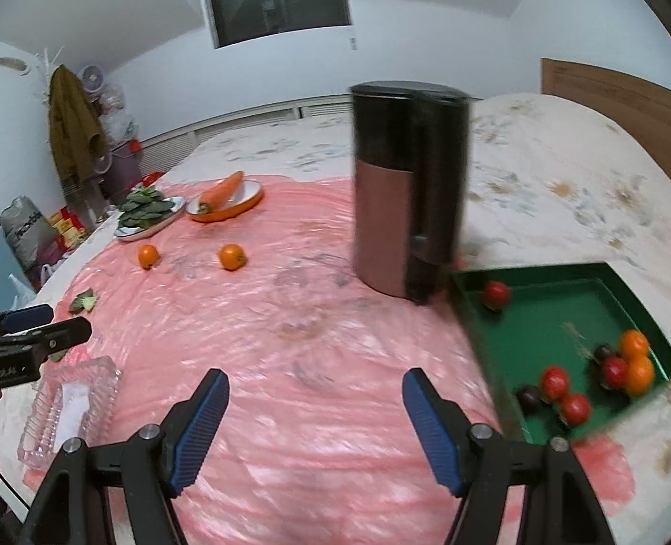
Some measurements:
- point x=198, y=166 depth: 920 mm
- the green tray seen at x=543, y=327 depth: 267 mm
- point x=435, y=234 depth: 232 mm
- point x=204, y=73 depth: 1549 mm
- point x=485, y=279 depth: 317 mm
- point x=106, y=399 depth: 223 mm
